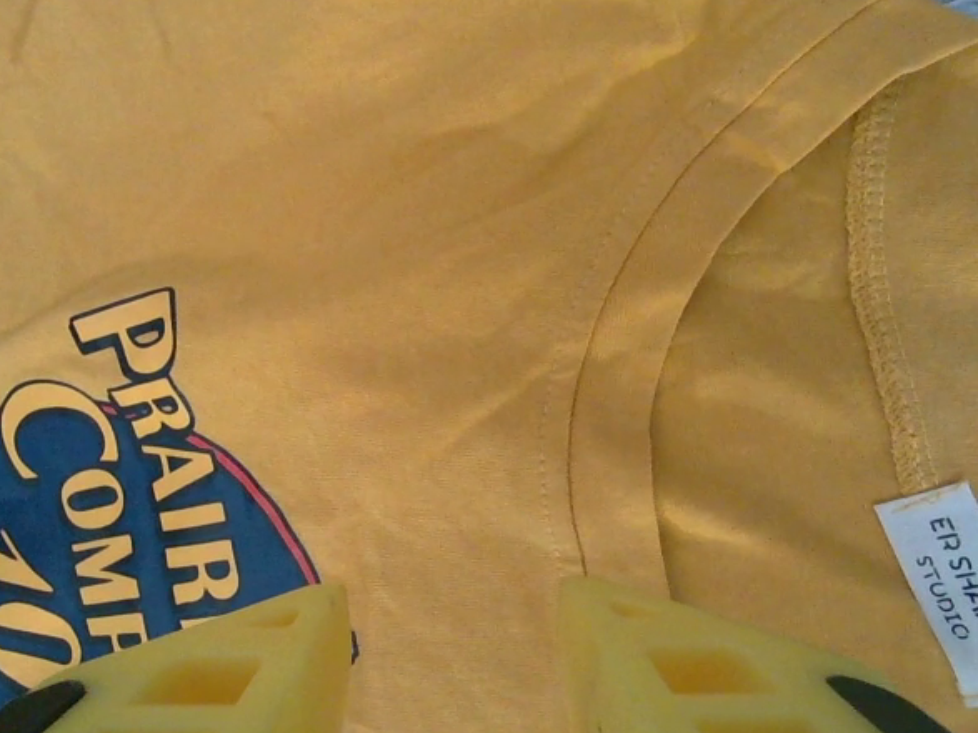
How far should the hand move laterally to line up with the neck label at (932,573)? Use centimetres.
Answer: right: 9.4 cm
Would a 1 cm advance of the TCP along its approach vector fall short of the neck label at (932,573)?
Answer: yep
